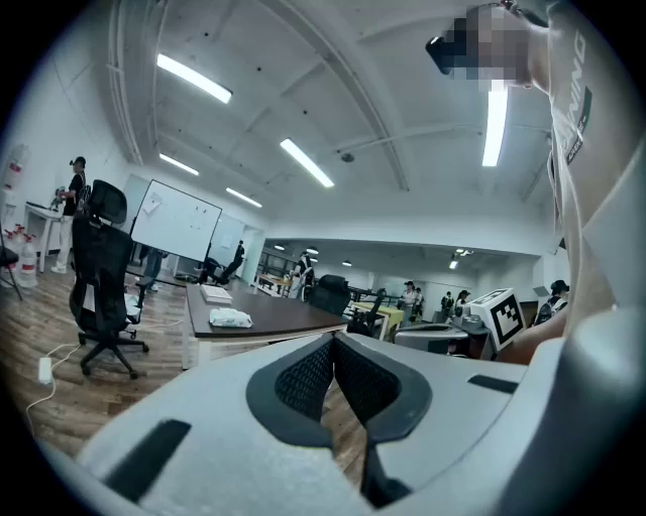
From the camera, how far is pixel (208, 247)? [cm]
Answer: 202.1
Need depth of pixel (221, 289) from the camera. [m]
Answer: 1.023
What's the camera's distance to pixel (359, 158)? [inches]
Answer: 110.5
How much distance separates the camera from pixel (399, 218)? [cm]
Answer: 305.2
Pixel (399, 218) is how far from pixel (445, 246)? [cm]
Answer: 111.0
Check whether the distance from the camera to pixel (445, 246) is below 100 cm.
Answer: no
